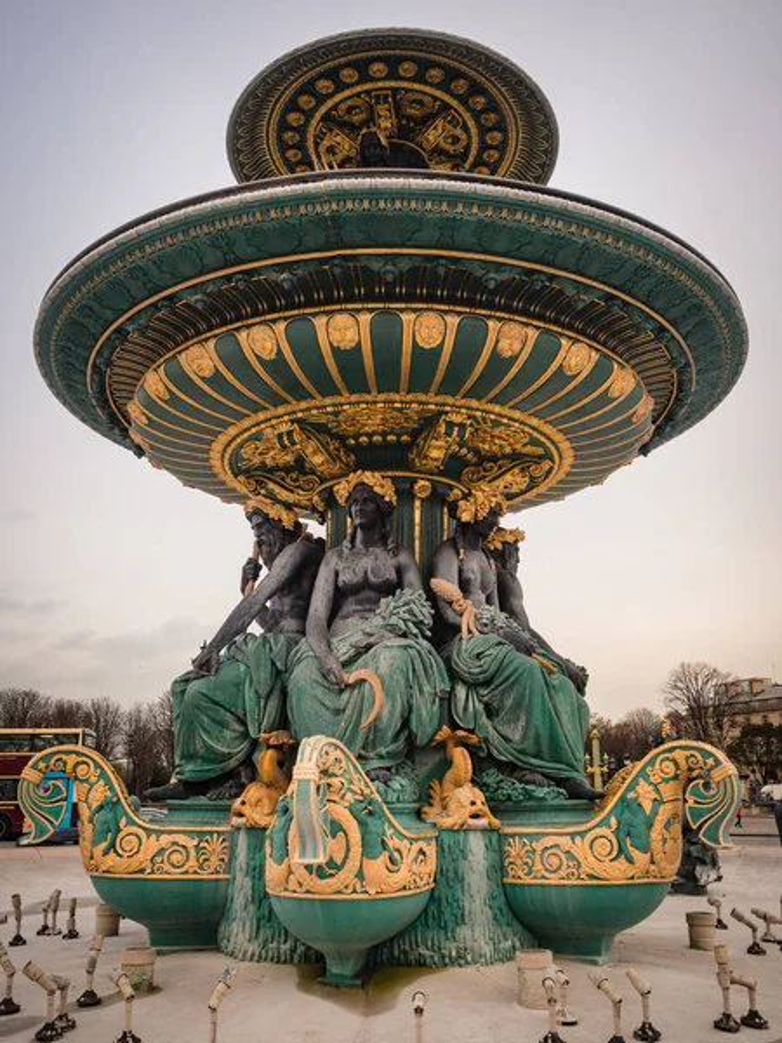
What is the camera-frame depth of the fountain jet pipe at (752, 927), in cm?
701.6
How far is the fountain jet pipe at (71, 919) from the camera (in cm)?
814.8
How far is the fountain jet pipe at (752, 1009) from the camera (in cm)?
491.8
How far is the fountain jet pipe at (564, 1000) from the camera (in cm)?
492.8
